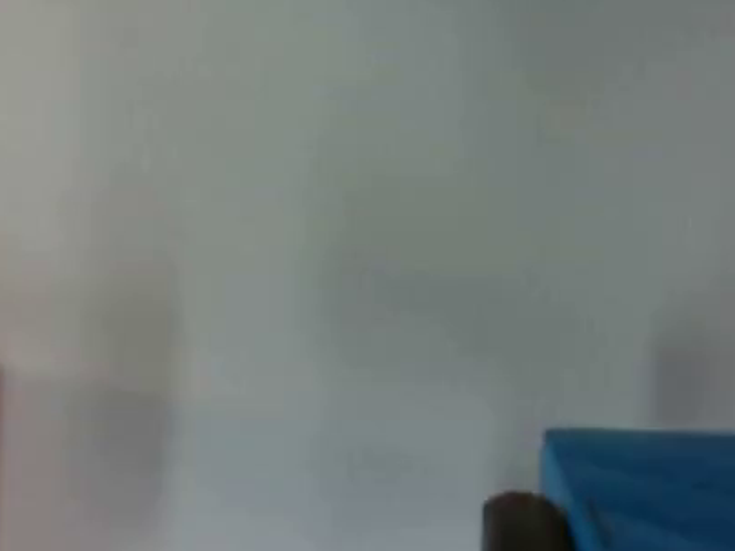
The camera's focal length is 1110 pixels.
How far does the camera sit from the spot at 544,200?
154mm

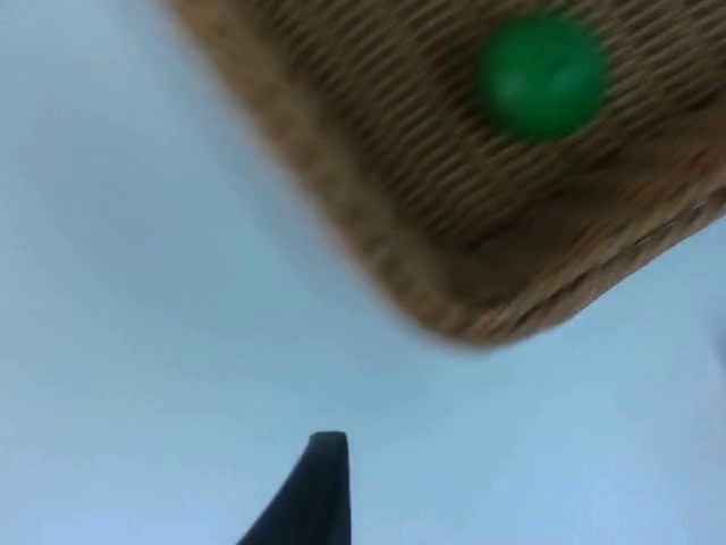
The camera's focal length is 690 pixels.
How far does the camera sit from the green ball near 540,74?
239mm

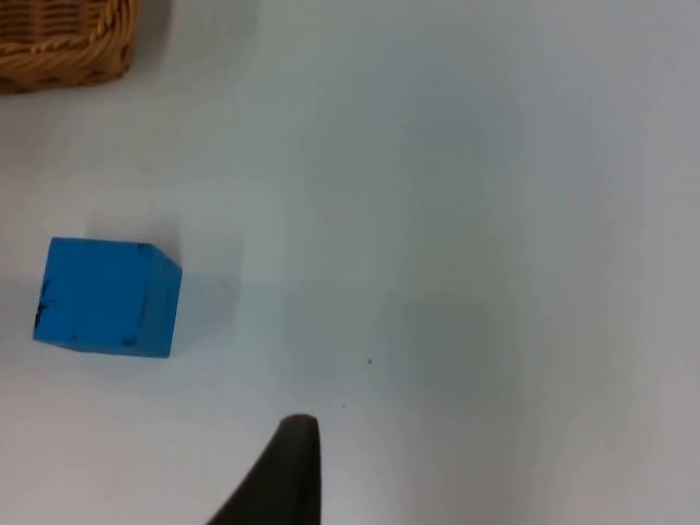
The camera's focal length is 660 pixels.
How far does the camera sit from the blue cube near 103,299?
307mm

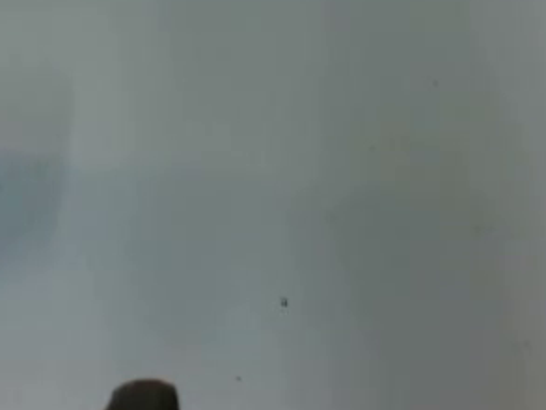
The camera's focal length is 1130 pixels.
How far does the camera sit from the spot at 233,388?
343mm

